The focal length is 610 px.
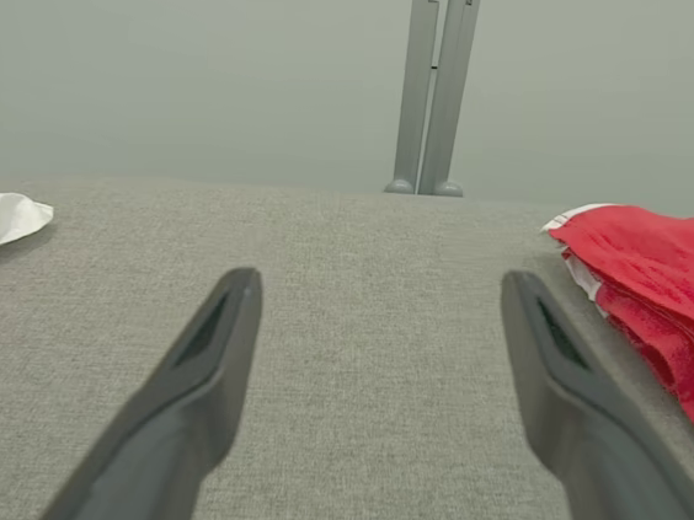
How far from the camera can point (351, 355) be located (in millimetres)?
289

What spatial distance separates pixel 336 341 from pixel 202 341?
0.685 feet

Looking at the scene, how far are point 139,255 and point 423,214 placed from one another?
196mm

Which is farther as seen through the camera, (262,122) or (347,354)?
(262,122)

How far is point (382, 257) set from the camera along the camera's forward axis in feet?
1.208

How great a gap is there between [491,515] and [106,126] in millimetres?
693

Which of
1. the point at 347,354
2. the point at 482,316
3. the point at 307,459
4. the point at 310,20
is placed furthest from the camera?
the point at 310,20

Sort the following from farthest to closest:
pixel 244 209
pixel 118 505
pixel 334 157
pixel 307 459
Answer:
pixel 334 157 → pixel 244 209 → pixel 307 459 → pixel 118 505

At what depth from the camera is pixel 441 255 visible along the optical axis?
0.376m

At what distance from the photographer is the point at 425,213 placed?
433 mm

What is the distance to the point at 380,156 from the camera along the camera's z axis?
2.604 feet

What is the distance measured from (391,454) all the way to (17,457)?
0.475 feet

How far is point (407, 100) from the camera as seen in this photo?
0.757 metres

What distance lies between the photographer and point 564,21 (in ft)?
2.327

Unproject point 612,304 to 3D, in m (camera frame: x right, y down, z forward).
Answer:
(0.134, 0.022, 0.297)

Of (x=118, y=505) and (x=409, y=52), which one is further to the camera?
(x=409, y=52)

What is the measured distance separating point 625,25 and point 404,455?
0.674 meters

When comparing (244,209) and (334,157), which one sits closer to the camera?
(244,209)

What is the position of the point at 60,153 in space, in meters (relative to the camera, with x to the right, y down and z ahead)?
(-0.363, -0.137, 0.771)

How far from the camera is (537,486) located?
23.2 centimetres

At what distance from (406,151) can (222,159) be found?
0.792ft

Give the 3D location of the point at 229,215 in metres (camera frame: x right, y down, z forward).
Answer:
(-0.079, -0.030, 0.411)

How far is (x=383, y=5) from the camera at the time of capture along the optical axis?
2.288ft
